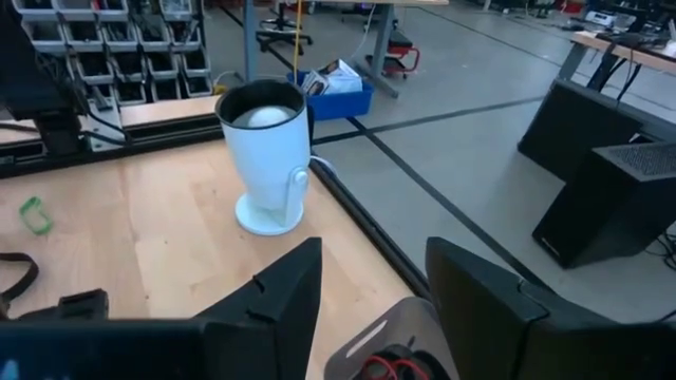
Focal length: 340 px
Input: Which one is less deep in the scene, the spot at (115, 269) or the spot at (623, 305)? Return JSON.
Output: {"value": "spot at (115, 269)"}
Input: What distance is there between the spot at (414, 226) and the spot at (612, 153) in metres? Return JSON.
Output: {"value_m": 0.92}
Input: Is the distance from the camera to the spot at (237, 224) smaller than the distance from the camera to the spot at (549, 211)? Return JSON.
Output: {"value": true}
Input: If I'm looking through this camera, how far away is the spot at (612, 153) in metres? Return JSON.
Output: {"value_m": 1.46}
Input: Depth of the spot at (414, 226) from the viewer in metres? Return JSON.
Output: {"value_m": 1.77}
